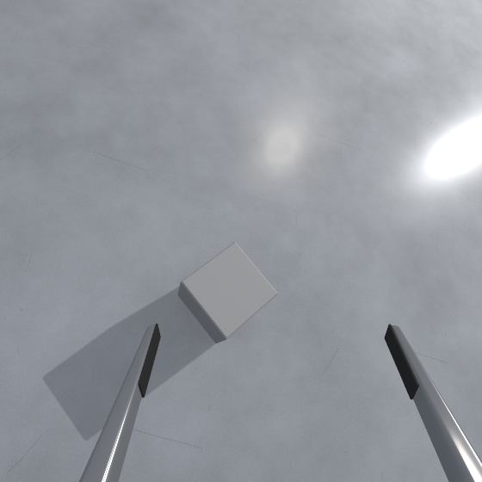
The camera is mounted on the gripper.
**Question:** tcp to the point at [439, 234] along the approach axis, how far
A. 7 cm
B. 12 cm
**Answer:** B.

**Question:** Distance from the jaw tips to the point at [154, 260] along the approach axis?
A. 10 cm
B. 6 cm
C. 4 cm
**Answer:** B.

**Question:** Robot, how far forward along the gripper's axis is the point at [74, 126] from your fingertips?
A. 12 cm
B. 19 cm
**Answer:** A.

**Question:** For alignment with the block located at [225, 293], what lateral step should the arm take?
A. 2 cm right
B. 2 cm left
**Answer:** B.

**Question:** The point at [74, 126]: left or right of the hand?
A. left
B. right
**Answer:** A.

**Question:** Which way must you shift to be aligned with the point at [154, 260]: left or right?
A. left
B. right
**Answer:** A.

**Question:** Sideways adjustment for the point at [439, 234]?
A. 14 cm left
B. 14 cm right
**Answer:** B.

